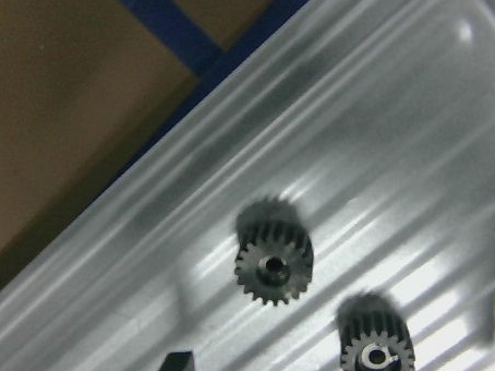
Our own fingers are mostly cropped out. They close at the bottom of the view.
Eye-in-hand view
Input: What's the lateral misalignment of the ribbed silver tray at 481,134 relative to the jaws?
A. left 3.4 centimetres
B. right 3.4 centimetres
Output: B
